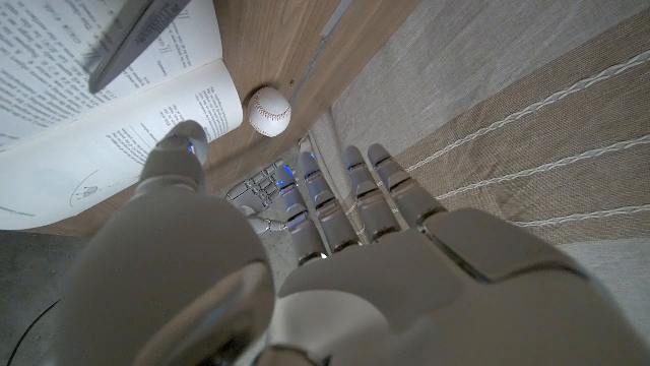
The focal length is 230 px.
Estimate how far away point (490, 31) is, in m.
0.410
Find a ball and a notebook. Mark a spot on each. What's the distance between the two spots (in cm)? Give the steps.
Ball: at (270, 110), depth: about 35.9 cm
Notebook: at (91, 121), depth: about 19.1 cm
Offset in the image plane: about 13.0 cm
Depth offset = 35.9 - 19.1 = 16.8 cm
Distance = sqrt(offset in the image plane^2 + depth offset^2) = sqrt(13.0^2 + 16.8^2) = 21.2 cm
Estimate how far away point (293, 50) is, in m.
0.334
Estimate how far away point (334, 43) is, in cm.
39.7
